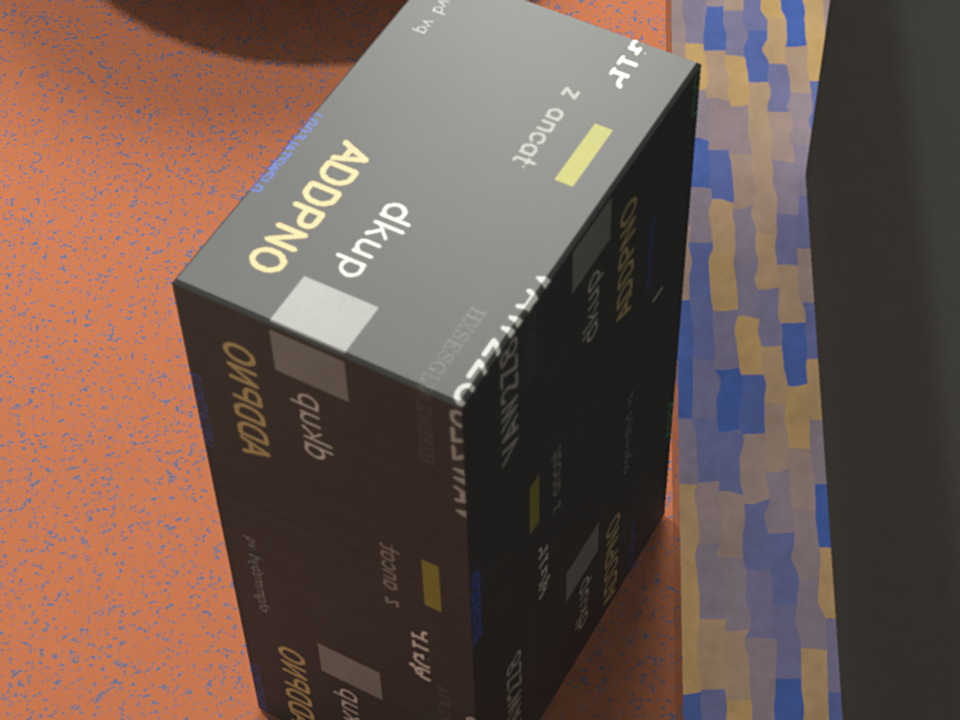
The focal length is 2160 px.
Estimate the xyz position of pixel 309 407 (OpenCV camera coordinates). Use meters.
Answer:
(-0.032, 0.009, 0.404)

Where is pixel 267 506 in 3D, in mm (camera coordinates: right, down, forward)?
(-44, 30, 442)

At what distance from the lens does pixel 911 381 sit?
1148 mm

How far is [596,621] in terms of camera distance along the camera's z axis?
1.744 ft

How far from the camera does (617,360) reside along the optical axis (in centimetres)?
45.8

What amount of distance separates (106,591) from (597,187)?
0.657 ft

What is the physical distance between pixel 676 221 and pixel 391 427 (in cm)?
9.5

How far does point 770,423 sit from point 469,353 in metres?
1.189

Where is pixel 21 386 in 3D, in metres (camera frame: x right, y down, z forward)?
(-0.124, 0.007, 0.585)

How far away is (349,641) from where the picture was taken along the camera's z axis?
1.538 feet

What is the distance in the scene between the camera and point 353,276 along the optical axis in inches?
15.59

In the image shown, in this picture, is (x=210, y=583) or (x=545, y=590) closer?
(x=545, y=590)

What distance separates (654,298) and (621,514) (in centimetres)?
6.9

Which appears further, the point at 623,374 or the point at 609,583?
the point at 609,583

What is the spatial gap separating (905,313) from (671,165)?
29.93 inches

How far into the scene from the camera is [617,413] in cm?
47.4

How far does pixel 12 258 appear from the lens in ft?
2.014

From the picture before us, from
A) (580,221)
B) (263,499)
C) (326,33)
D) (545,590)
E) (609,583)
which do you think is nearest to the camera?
(580,221)

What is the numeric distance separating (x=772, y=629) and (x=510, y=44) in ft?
3.478

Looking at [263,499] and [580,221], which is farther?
[263,499]

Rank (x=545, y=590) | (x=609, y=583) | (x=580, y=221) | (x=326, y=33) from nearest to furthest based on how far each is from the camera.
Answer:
(x=580, y=221), (x=545, y=590), (x=609, y=583), (x=326, y=33)

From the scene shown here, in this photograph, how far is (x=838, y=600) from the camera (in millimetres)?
1438

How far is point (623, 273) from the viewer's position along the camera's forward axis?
0.437m
